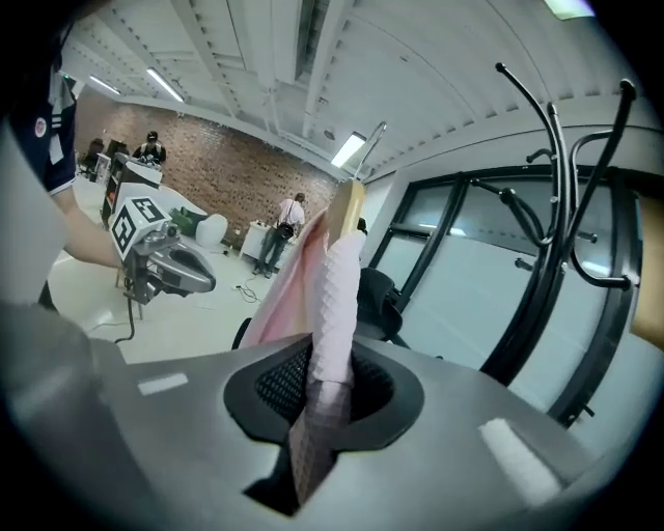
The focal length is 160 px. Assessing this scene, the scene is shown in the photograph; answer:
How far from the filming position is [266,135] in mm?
2639

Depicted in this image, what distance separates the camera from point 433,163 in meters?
1.551

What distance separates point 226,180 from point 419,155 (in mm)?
3593

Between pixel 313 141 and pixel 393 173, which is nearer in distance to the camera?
pixel 393 173

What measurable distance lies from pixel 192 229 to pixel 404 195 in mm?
3845

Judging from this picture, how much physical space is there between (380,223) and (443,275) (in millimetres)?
1274

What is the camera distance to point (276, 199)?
3114 millimetres

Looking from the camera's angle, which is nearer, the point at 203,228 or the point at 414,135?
the point at 414,135

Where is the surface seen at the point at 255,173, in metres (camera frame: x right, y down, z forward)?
(-1.576, -1.830, 2.871)

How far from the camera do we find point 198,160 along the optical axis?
2507mm

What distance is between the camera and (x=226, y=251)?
2711 millimetres

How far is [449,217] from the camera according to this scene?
4.714ft

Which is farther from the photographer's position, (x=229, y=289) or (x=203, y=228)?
(x=203, y=228)

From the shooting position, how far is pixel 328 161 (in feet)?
9.872

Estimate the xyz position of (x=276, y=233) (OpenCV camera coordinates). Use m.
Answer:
(-0.952, -0.468, 2.655)

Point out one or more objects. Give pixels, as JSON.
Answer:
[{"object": "pink cloth", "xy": [335, 279]}]

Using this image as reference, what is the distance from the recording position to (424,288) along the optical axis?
1474 millimetres

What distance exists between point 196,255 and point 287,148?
3.526 metres
